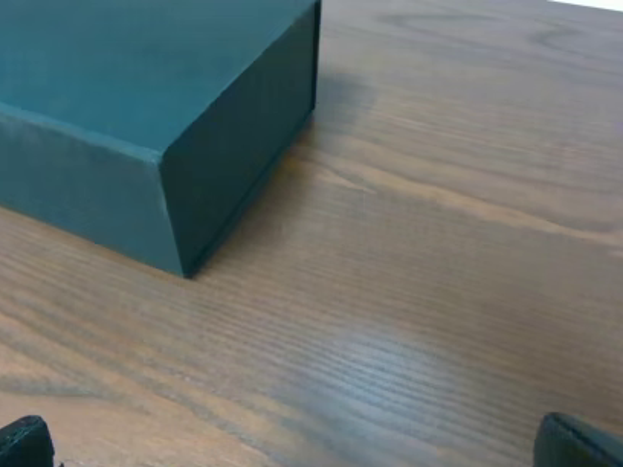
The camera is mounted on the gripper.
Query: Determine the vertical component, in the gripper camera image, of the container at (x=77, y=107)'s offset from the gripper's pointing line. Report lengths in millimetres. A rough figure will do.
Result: Up: 46 mm.
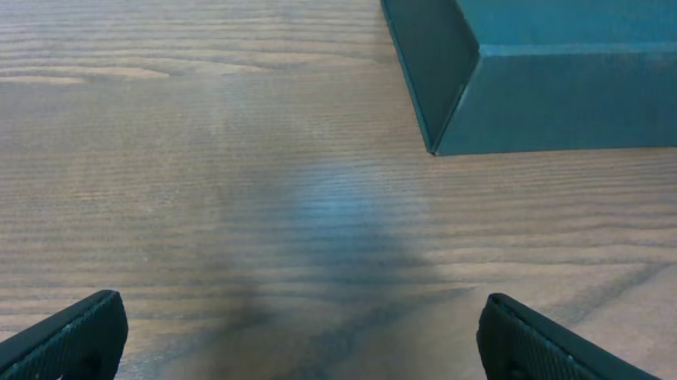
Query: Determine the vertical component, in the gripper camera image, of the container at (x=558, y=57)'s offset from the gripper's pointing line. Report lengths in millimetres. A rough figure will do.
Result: Up: 42 mm.
